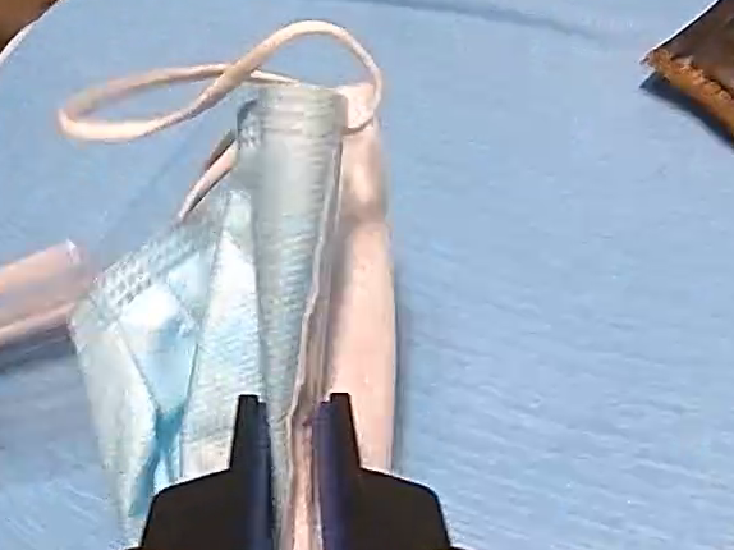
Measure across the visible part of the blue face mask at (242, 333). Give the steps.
True size ≈ 5.9 cm
Edge pixels: (75, 344), (394, 324)
Size in pixels = √((394 − 75)² + (344 − 324)²) = 320 px
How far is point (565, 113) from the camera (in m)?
0.212
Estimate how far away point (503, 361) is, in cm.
16.4
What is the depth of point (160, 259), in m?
0.144
